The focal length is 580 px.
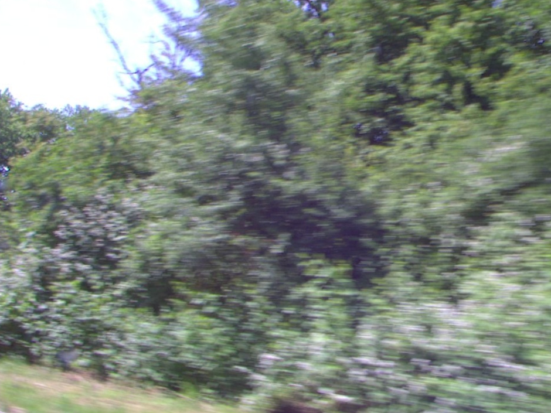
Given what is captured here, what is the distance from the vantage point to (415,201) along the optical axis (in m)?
9.61

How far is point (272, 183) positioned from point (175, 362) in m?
3.08

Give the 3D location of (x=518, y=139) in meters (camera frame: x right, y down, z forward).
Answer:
(3.89, -1.05, 8.93)

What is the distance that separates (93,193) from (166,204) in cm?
290

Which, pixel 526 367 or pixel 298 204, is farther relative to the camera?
pixel 298 204

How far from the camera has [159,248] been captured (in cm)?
1022

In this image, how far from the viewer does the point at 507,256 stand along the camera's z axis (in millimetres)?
7829

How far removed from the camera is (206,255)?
9243 mm

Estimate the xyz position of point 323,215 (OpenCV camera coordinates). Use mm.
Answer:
(765, 143, 9110)

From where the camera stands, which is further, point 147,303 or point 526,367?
point 147,303

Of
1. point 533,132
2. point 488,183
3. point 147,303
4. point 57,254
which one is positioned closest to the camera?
point 533,132

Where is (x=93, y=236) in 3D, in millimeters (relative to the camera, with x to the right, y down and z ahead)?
(-3450, 581, 11726)

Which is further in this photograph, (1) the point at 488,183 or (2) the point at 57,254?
(2) the point at 57,254

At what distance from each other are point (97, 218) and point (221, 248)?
329 cm

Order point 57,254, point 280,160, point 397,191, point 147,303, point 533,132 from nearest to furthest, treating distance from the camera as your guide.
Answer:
point 533,132 < point 397,191 < point 280,160 < point 147,303 < point 57,254

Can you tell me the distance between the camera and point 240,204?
949 cm

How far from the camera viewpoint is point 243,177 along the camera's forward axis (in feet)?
34.9

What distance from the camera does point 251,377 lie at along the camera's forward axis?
326 inches

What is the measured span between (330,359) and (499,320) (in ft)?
8.04

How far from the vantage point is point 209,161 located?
10845mm

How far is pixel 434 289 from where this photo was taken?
835 cm

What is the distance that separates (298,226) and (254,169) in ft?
3.93

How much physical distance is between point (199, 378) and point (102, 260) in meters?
3.86
